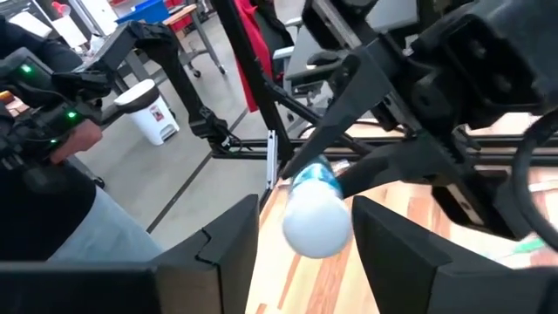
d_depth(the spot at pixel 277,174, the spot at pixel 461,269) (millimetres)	726
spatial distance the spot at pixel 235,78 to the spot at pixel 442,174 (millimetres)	4131
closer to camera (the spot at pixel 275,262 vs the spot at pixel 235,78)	spot at pixel 275,262
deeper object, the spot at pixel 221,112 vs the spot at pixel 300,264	spot at pixel 221,112
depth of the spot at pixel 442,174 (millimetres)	155
